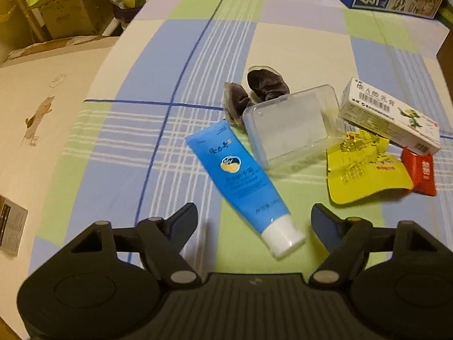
<question>Grasp planning: width of the blue hand cream tube, in centimetres?</question>
<answer>roughly 3.9 cm</answer>
<question>Measure the straight-line distance from the blue hand cream tube at pixel x=238, y=177 to the white cardboard box at pixel x=367, y=106. Measure in centimetres.</question>
<answer>approx 14.4 cm</answer>
<question>Please report the distance between the lens and the white cardboard box at pixel x=367, y=106. Measure in centimetres.</question>
<answer>I'd say 22.3 cm.</answer>
